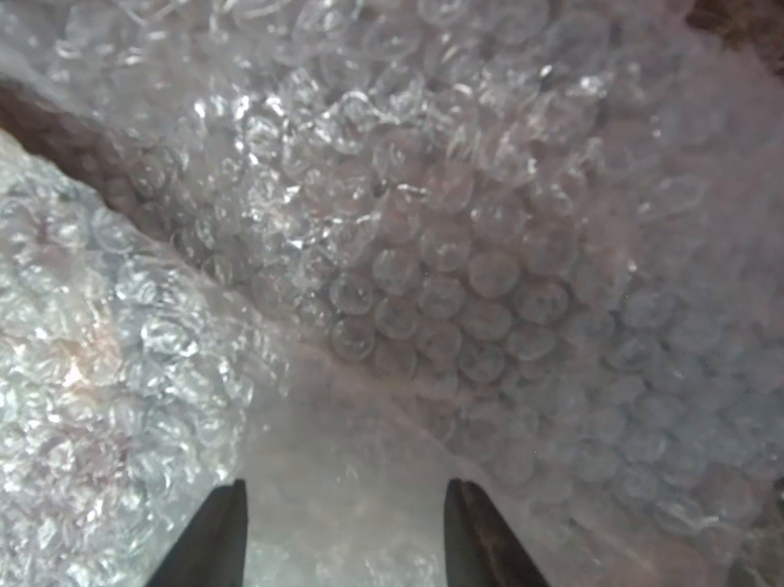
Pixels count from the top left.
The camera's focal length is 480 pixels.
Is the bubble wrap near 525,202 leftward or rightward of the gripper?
right
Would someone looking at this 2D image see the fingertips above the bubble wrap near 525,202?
no
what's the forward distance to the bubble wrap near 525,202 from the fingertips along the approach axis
about 4.2 cm
